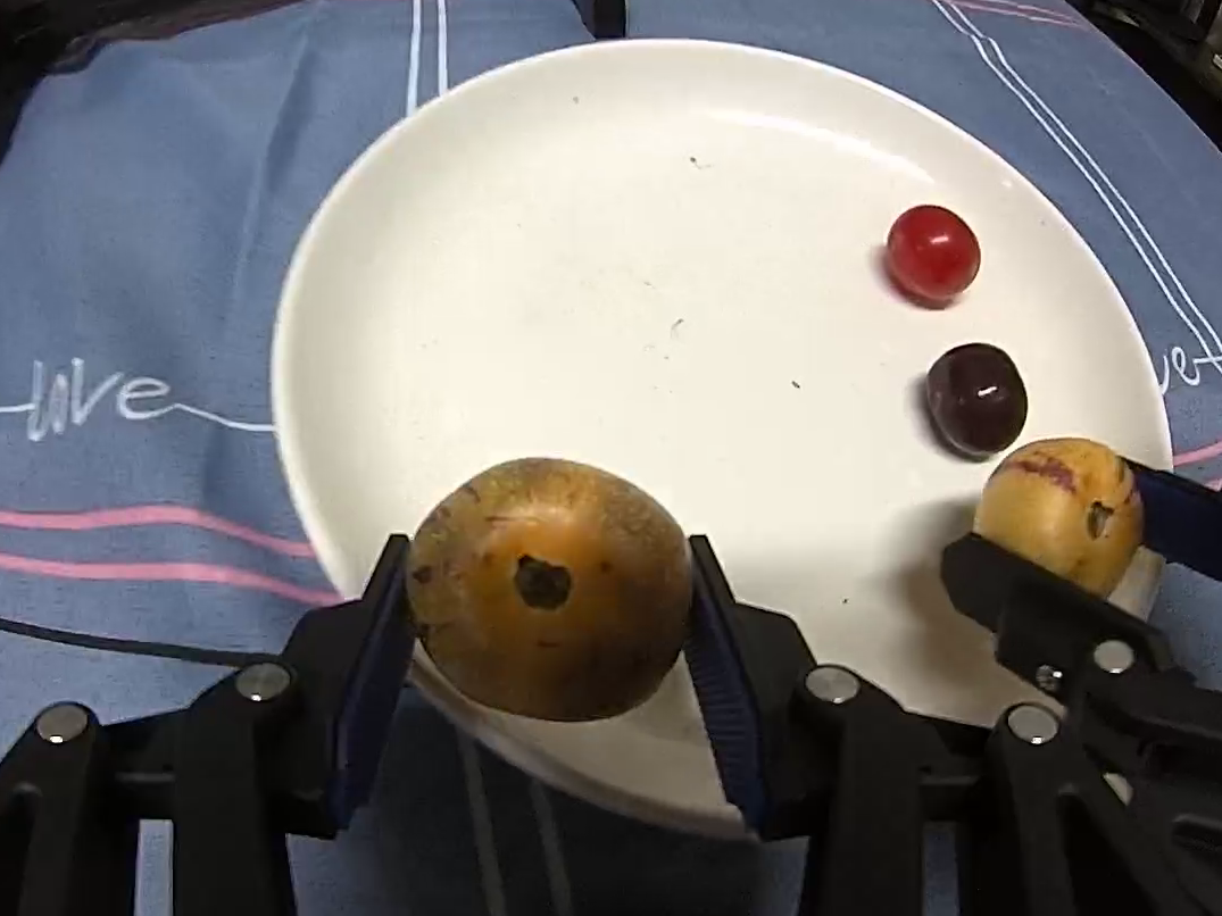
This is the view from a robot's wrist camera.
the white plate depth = 21.3 cm
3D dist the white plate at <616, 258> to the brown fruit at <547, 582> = 13.4 cm
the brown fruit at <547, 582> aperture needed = 4.4 cm
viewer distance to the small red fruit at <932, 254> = 18.9 cm
